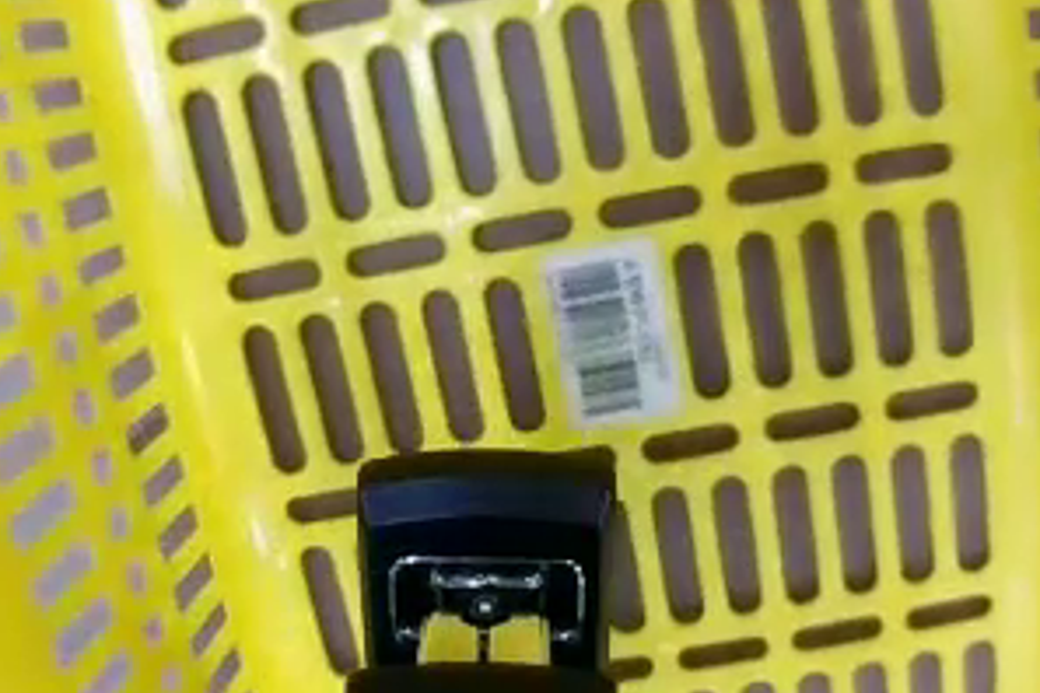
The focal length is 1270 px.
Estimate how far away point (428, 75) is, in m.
0.258
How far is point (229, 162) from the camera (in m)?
0.267
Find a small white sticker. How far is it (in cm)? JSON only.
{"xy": [604, 295], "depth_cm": 26.9}
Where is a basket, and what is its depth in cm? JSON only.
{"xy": [29, 61], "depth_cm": 23.1}
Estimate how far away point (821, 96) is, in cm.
25.3
